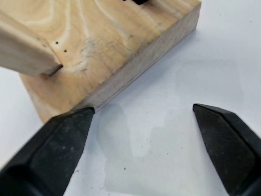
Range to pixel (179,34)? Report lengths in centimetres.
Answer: 10 cm
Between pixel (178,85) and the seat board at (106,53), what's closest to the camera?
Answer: the seat board at (106,53)
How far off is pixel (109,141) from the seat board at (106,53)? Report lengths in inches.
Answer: 3 in
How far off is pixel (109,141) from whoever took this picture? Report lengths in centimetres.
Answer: 10 cm
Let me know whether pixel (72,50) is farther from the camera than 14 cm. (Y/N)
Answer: N
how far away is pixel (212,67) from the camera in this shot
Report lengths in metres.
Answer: 0.11 m
